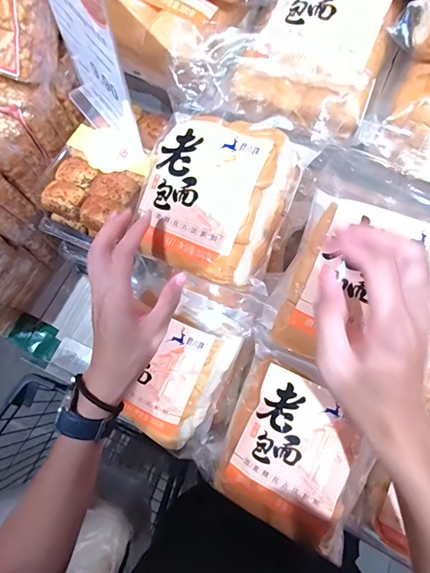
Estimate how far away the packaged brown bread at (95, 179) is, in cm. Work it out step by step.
Edge pixels: (117, 135), (70, 227)
Actual size: about 13.8 cm
Size in pixels = sqrt((117 - 70)^2 + (227 - 135)^2) = 103 px
Focal length: about 370 px
Distance from the camera = focal length * actual size / size in pixels = 370 * 13.8 / 103 = 49.6 cm
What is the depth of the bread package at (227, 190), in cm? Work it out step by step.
Edge pixels: (250, 123), (179, 270)
Actual size: about 17.9 cm
Size in pixels = sqrt((250 - 179)^2 + (270 - 123)^2) = 163 px
Distance from the camera = focal length * actual size / size in pixels = 370 * 17.9 / 163 = 40.6 cm
